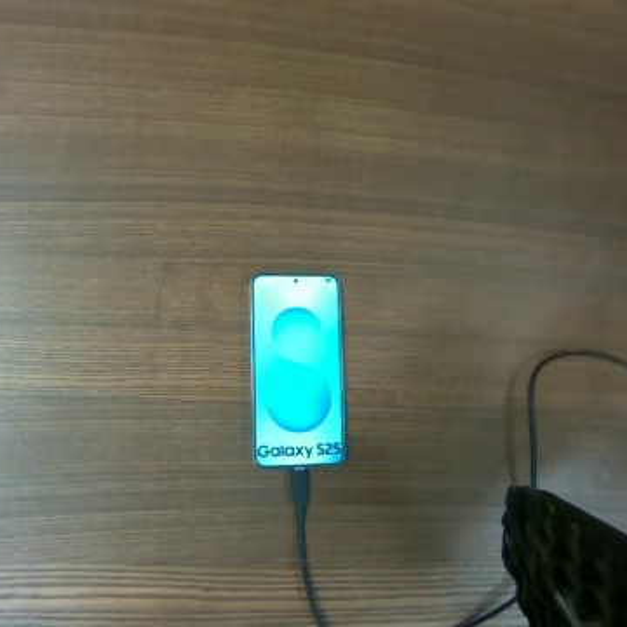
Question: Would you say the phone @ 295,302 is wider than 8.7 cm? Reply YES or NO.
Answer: NO

